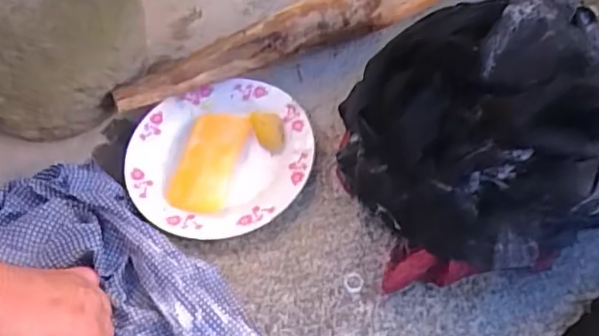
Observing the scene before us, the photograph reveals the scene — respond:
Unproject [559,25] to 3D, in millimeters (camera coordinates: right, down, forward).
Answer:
(178, -97, 383)

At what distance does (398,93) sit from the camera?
41.5 cm

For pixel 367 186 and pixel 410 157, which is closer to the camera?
pixel 410 157

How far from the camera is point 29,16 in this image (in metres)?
0.421

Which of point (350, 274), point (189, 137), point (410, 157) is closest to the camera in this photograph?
point (410, 157)

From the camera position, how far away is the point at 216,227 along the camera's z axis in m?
0.478

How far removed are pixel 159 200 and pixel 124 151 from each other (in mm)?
81

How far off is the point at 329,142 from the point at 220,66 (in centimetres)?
12.9

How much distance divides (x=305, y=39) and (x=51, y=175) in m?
0.268

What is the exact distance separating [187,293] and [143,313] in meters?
0.045

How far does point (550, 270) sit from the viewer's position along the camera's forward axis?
44.3 cm

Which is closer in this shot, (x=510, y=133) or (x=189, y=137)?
(x=510, y=133)

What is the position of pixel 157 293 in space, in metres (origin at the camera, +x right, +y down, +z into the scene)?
(-0.111, 0.098, 0.432)

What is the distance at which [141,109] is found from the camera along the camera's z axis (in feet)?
1.812

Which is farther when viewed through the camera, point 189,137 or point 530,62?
point 189,137

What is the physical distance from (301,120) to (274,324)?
19.3 centimetres

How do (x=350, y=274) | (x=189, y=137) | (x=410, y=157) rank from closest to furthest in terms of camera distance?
1. (x=410, y=157)
2. (x=350, y=274)
3. (x=189, y=137)

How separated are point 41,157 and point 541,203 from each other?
1.526 ft

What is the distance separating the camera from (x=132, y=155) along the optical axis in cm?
52.7

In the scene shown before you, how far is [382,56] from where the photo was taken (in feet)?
1.502

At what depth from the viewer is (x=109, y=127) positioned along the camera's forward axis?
0.562 meters

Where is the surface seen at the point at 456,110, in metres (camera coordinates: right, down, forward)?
(0.107, -0.039, 0.383)

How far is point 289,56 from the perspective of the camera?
56.1 centimetres
